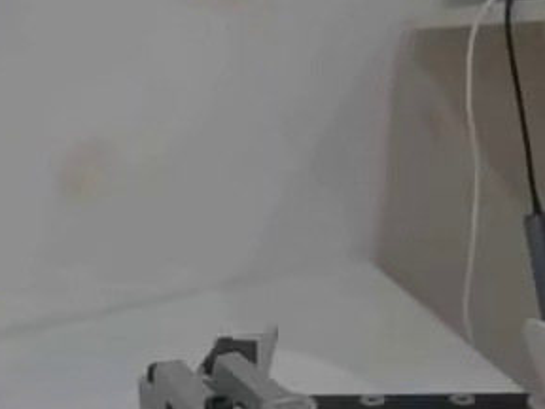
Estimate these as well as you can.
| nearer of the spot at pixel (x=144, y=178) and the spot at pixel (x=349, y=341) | The spot at pixel (x=349, y=341) |
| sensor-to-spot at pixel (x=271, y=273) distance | 69.3 cm |
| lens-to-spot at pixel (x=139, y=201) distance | 64.8 cm |
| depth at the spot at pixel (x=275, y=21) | 64.1 cm |
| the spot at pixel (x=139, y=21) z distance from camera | 61.4 cm |
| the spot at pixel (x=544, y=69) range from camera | 70.4 cm |
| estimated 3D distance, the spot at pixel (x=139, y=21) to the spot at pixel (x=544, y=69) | 45.7 cm |
